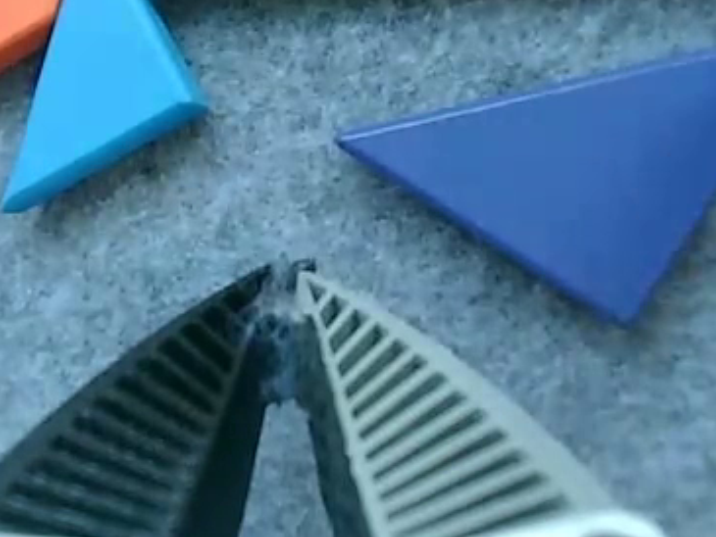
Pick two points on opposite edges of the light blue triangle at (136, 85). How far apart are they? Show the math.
True size ≈ 2.6 cm
Opposite edges: (43, 57), (205, 107)
Apparent size = √((205 − 43)² + (107 − 57)²) = 170 px
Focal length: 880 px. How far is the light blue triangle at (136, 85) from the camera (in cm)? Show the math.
Depth = focal length × true size ÷ apparent size = 880 × 2.6 ÷ 170 = 13.5 cm
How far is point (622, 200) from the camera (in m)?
0.118
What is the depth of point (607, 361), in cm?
12.6
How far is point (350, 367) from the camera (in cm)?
10.0
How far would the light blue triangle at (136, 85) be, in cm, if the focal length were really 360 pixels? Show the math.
Depth = focal length × true size ÷ apparent size = 360 × 2.6 ÷ 170 = 5.5 cm
